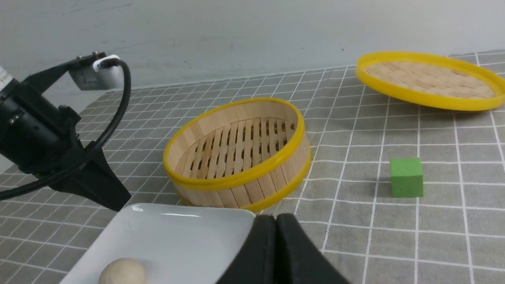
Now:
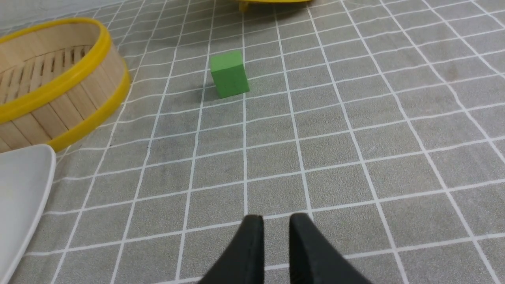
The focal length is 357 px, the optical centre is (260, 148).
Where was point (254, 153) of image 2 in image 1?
[425, 268]
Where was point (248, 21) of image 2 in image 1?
[424, 115]
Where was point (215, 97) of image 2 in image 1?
[388, 194]
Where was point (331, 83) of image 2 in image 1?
out of view
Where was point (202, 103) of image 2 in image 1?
[376, 198]
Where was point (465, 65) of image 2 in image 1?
out of view
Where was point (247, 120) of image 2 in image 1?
[420, 229]
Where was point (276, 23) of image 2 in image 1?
[454, 123]
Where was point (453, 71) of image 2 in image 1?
out of view
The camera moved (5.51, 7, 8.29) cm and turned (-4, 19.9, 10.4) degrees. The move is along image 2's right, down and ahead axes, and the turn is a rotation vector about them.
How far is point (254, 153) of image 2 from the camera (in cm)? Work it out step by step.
Match in image 1: (425, 268)
Lens distortion: small
Corrected for the turn = (425, 268) rotated by (4, -19.9, -10.4) degrees = (304, 213)
Disparity in y = 213 - 153 = 60 px
Pixels from centre = 213 - 148 = 65 px
Depth = (focal length * move down - pixels from centre * move ahead) / disparity = (357 * 7 - 65 * 8.29) / 60 = (2499 - 538.85) / 60 = 1960.15 / 60 = 32.7 cm
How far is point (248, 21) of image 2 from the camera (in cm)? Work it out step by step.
Match in image 1: (424, 115)
Lens distortion: small
Corrected for the turn = (424, 115) rotated by (4, -19.9, -10.4) degrees = (281, 77)
Disparity in y = 77 - 21 = 56 px
Pixels from centre = 77 - 148 = -71 px
Depth = (focal length * move down - pixels from centre * move ahead) / disparity = (357 * 7 - (-71) * 8.29) / 56 = (2499 - (-588.59)) / 56 = 3087.59 / 56 = 55.1 cm
